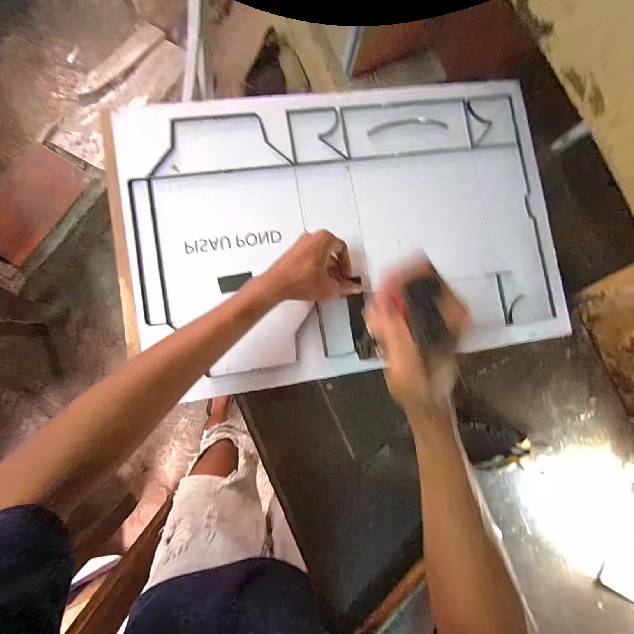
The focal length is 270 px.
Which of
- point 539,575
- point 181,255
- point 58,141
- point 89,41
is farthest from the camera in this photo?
point 89,41

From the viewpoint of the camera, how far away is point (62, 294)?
3.374 ft

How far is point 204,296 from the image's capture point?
0.37 metres

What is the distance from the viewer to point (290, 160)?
39.1 cm

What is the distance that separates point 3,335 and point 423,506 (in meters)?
1.30

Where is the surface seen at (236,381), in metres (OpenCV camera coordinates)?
(-0.109, 0.088, 0.365)

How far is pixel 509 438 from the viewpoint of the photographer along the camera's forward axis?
15.97 inches

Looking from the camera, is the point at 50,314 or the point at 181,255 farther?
the point at 50,314

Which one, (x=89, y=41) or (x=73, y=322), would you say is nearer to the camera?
(x=73, y=322)

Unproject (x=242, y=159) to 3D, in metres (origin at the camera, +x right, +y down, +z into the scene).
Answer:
(-0.108, -0.227, 0.388)

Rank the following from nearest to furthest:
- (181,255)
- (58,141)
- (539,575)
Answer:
(181,255)
(539,575)
(58,141)

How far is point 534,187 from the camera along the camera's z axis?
430 mm

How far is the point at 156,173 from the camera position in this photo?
14.50 inches

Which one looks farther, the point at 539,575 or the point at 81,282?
the point at 81,282

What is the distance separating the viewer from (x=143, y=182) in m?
0.36

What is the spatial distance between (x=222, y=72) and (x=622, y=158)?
1.31 metres

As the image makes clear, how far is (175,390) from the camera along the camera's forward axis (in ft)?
0.78

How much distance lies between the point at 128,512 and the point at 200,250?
1.24 m

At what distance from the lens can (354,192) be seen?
39.9 cm

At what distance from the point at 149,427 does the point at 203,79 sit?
1304mm

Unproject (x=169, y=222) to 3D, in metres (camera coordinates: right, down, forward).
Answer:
(-0.202, -0.129, 0.367)

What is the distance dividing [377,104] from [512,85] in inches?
9.23

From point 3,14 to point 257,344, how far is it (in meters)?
1.90
